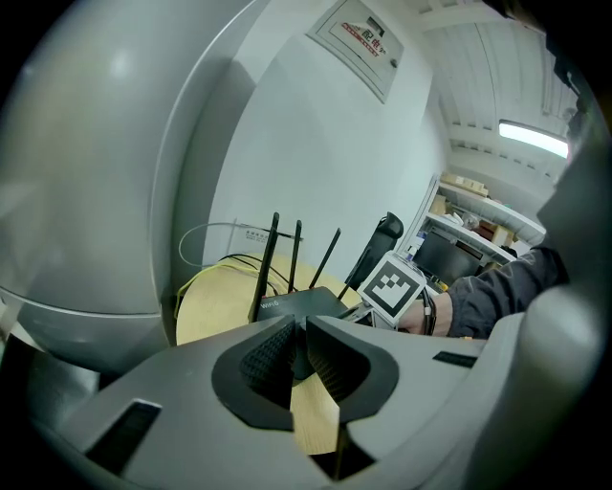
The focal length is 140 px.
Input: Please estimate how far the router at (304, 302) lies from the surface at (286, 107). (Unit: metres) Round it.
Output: approx 0.62 metres
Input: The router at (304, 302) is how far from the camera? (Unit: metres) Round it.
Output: It's 0.33 metres away.
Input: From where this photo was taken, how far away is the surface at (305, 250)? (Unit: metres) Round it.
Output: I'd say 0.72 metres.
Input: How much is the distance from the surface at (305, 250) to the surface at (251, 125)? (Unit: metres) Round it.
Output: Best guess: 0.57 metres.
